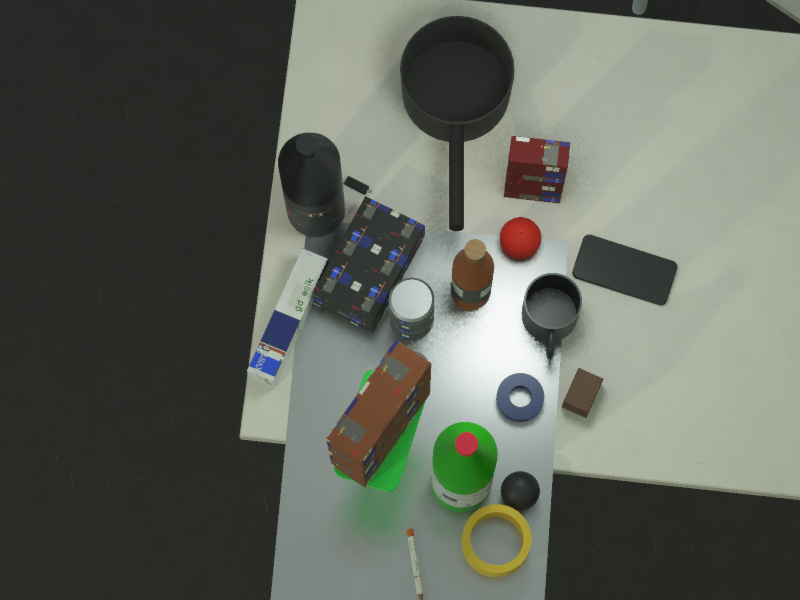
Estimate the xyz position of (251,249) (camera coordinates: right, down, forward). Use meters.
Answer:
(-0.287, -0.097, 4.287)

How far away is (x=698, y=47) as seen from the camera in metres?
3.40

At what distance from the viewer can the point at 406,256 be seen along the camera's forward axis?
3.26 meters

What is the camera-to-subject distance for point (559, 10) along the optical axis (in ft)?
11.20

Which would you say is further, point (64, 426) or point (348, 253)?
point (64, 426)

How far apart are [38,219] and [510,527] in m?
1.47

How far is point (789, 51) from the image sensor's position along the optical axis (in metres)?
3.40

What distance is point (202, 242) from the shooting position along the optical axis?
4.29 metres

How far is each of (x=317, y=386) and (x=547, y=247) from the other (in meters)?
0.40

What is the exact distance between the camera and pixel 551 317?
3291mm

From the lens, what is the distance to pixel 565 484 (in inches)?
164.27

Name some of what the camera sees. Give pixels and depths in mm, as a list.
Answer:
- box [368,264]: 3253 mm

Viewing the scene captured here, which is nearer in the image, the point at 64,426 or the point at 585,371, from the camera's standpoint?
the point at 585,371

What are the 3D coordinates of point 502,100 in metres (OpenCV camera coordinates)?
(0.151, -0.295, 3.279)

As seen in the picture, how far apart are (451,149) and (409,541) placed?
0.57 metres

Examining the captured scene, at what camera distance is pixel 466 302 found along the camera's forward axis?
10.686 feet

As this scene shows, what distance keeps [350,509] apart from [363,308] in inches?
11.53

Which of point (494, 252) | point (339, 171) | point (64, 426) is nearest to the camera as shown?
point (339, 171)
